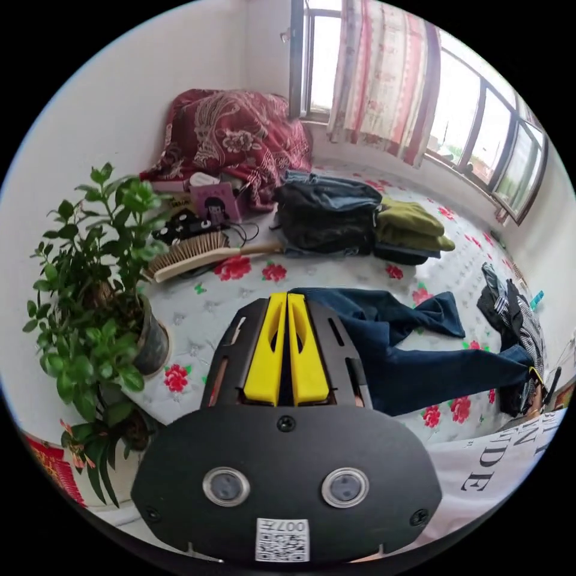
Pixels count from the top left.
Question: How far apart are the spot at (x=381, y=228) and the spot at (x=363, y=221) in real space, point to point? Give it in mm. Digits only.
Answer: 76

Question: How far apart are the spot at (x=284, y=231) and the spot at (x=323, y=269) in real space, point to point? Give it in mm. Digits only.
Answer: 203

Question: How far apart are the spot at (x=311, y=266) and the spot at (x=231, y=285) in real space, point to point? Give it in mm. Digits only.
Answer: 298

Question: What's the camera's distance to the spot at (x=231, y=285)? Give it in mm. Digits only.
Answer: 569

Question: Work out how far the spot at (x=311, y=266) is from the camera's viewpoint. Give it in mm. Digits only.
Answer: 624

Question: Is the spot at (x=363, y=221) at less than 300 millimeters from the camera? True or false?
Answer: False

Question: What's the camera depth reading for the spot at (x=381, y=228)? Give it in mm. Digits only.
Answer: 567

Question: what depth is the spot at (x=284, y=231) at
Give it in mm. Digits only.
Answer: 615

